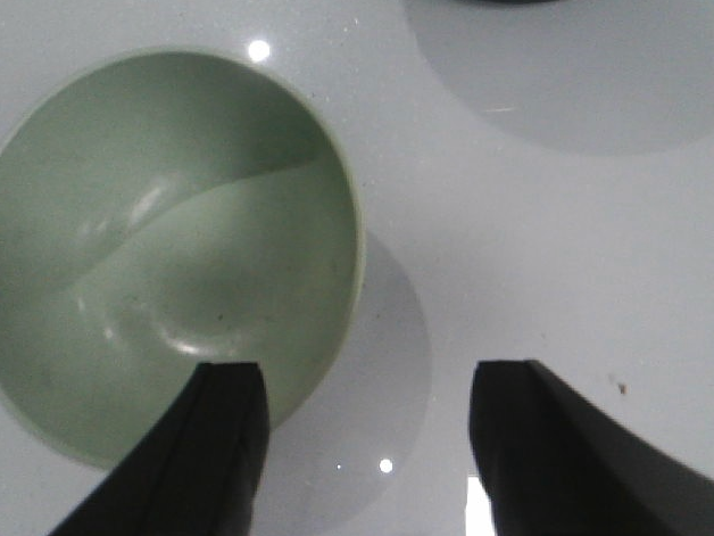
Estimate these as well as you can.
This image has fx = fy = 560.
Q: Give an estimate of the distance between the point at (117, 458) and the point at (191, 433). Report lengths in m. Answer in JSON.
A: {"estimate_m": 0.118}
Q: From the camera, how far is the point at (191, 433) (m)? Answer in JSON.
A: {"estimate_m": 0.087}
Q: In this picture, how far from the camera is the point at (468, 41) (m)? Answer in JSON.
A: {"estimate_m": 0.245}
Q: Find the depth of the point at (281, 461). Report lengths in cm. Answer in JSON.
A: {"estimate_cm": 22.8}
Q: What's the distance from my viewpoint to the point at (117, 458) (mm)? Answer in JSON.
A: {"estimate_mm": 186}
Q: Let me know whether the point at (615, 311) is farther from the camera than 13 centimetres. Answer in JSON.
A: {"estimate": true}
